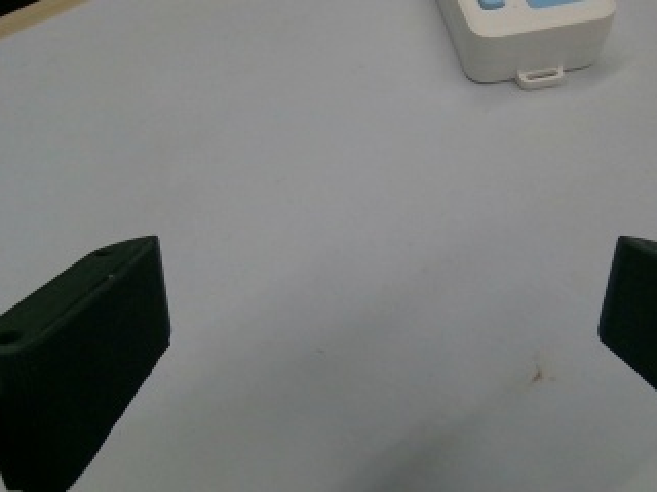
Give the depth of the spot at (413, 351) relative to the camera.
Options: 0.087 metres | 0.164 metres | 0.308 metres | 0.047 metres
0.164 metres
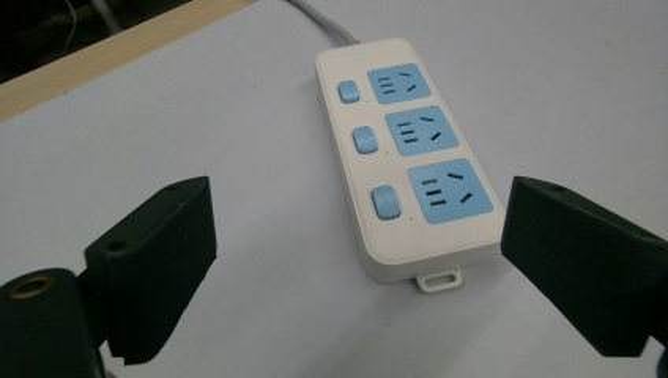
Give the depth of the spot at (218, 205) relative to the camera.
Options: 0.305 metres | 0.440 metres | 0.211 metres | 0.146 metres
0.211 metres
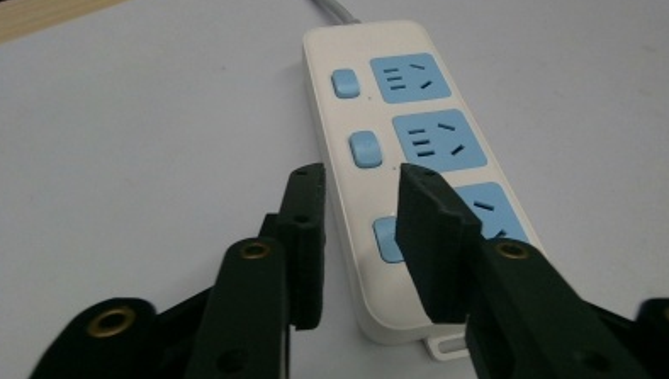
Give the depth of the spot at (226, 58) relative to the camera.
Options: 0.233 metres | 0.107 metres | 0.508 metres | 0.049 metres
0.233 metres
